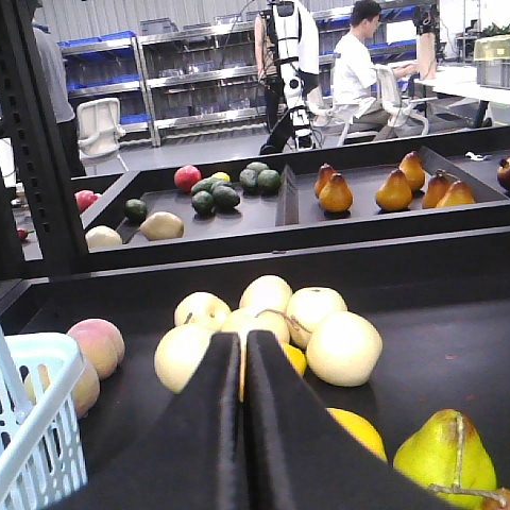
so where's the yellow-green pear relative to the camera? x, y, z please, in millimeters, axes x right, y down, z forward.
[152, 159, 391]
